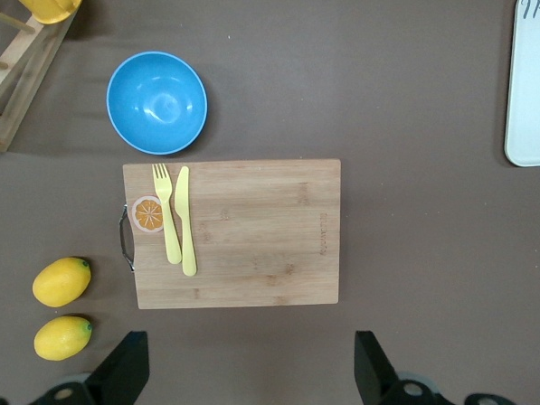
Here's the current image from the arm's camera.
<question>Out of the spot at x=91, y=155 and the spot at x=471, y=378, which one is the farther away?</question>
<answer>the spot at x=471, y=378</answer>
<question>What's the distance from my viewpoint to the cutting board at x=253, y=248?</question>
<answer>0.560 meters</answer>
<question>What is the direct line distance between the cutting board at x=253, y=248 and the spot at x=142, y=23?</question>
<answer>0.372 meters</answer>
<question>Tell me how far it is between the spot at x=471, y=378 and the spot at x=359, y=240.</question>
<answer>0.342 meters</answer>
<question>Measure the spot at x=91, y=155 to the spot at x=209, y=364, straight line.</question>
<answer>0.398 meters</answer>
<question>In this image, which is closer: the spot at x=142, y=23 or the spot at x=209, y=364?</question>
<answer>the spot at x=142, y=23</answer>
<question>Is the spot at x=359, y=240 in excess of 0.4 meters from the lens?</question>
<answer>yep</answer>
